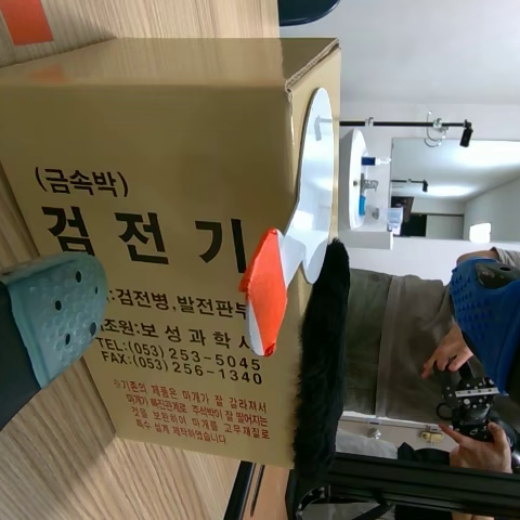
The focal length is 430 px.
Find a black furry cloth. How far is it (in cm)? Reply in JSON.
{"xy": [322, 379], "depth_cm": 16.3}
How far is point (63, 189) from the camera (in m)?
0.14
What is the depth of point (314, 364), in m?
0.16
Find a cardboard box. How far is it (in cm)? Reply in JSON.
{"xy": [148, 152], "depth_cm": 12.3}
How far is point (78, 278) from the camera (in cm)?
10.0
